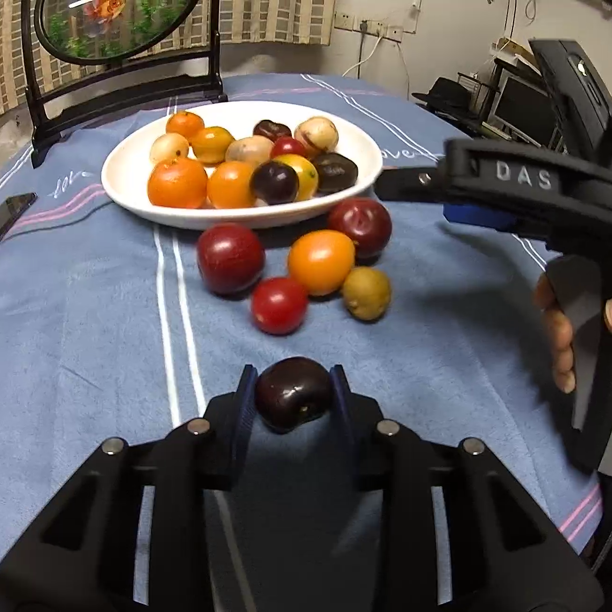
From this photo, how wide is the lone dark plum at (292, 391)?
1. 31 mm 2. 12 mm 3. 20 mm 4. 8 mm
Answer: 1
Estimate how far the lone dark plum at (292, 391) lies from the tabletop at (57, 330) in the physical scene.
1. 68 mm 2. 46 mm 3. 146 mm 4. 99 mm
Answer: 3
From the camera's point of view, which is nearer: the tabletop at (57, 330) or the lone dark plum at (292, 391)?
1. the tabletop 2. the lone dark plum
Answer: 2
